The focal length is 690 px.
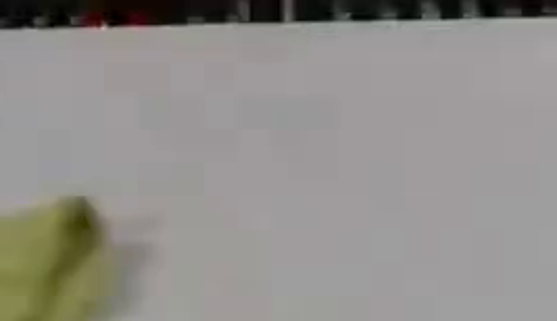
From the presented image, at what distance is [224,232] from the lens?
353mm

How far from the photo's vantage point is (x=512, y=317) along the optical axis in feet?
0.939

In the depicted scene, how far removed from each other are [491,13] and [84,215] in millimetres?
991

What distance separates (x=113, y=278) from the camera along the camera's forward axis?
32.7 centimetres

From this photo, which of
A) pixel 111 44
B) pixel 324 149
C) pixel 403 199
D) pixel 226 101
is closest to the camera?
pixel 403 199

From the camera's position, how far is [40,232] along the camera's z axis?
1.124 feet

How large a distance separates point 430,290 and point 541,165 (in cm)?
13.0

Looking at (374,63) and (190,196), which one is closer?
(190,196)

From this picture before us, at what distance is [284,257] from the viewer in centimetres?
33.3

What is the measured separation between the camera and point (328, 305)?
30.1cm

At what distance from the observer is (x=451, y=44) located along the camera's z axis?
1.794 ft

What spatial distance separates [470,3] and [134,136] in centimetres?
87.9

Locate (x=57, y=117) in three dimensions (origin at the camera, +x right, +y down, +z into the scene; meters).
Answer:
(-0.148, -0.028, 0.477)

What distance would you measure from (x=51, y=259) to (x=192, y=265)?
0.220 ft

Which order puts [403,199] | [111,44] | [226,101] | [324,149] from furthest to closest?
[111,44], [226,101], [324,149], [403,199]

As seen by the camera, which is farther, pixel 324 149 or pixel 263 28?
pixel 263 28

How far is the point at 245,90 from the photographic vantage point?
0.497m

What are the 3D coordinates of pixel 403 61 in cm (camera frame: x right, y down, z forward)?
(9.4, -7.3, 52.4)

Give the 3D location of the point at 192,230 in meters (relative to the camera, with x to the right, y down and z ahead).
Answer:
(-0.044, 0.036, 0.357)

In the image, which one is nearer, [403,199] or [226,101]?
[403,199]

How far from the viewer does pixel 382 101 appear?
0.471m

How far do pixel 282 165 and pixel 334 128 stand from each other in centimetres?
5.5

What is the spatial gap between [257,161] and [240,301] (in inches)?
4.80
